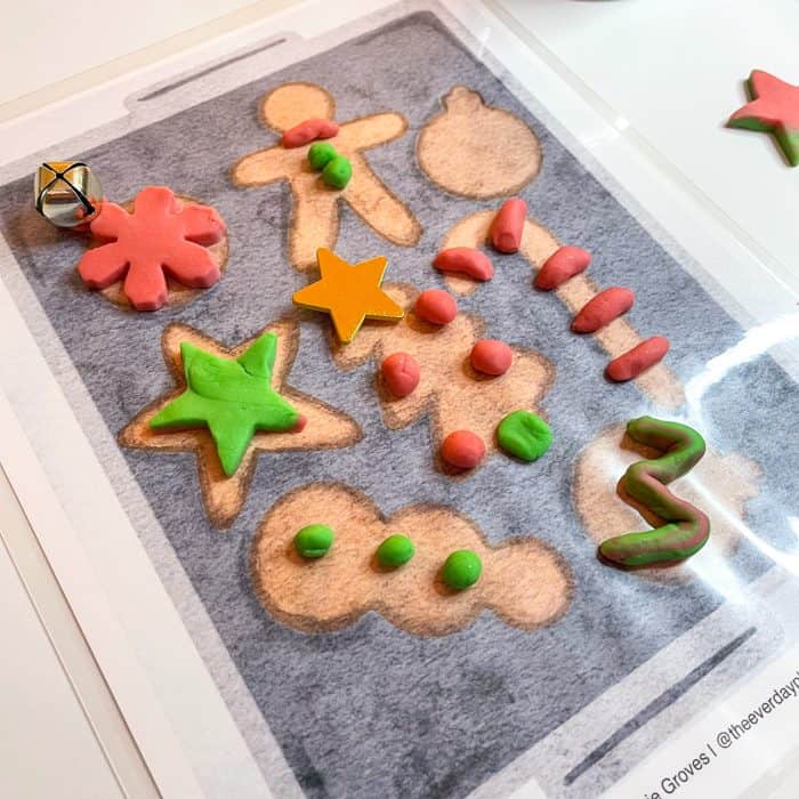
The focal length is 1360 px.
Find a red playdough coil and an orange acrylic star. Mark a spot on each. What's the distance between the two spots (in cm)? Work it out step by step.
Red playdough coil: pixel (603, 309), depth ≈ 48.4 cm
Orange acrylic star: pixel (348, 293), depth ≈ 48.3 cm
Difference across the image ≈ 9.1 cm
Depth difference = 48.4 - 48.3 = 0.1 cm
Straight-line distance = √(difference across the image² + depth difference²) = √(9.1² + 0.1²) = 9.1 cm
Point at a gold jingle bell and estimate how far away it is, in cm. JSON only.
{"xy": [66, 193], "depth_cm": 48.0}
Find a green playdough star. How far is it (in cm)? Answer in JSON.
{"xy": [229, 398], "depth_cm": 45.9}
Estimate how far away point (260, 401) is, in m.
0.46
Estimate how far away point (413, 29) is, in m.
0.56
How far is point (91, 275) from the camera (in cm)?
48.2
